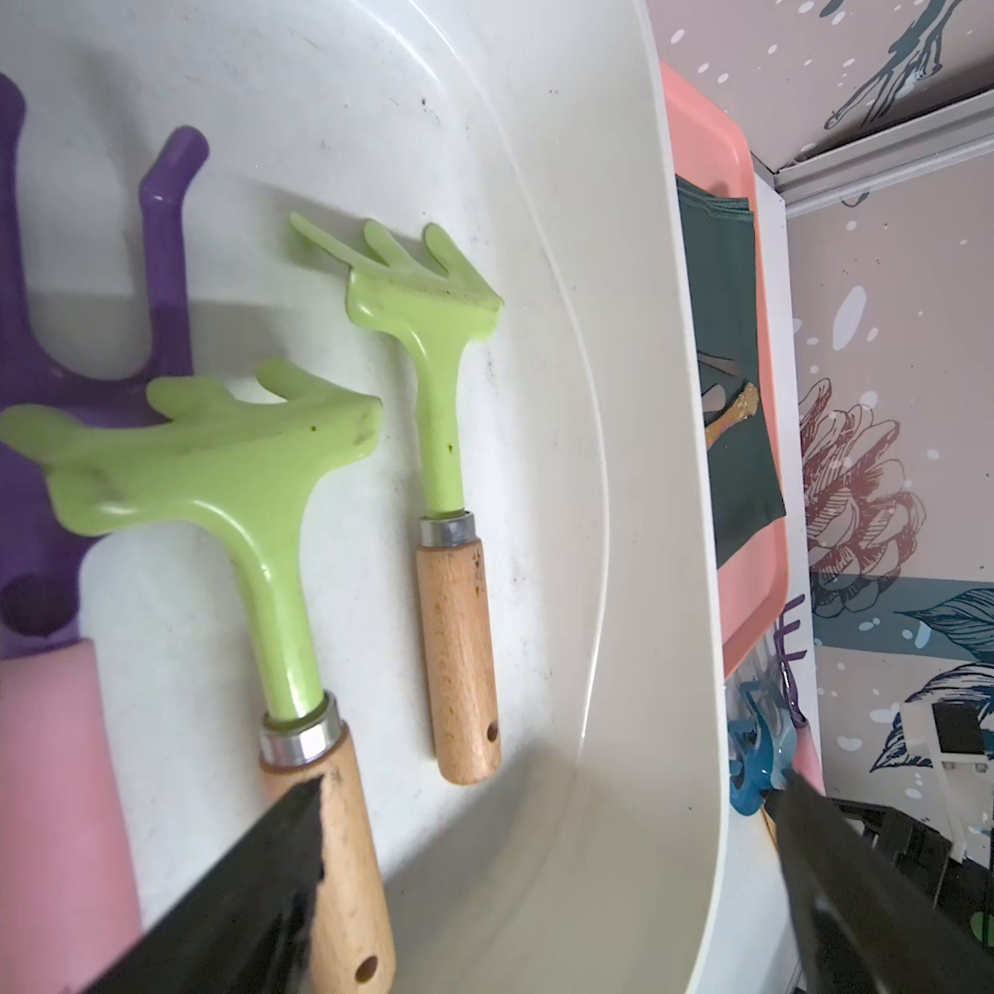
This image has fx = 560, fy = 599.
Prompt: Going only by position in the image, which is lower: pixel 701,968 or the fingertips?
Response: pixel 701,968

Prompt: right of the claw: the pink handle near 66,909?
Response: no

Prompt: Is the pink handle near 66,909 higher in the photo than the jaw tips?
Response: no

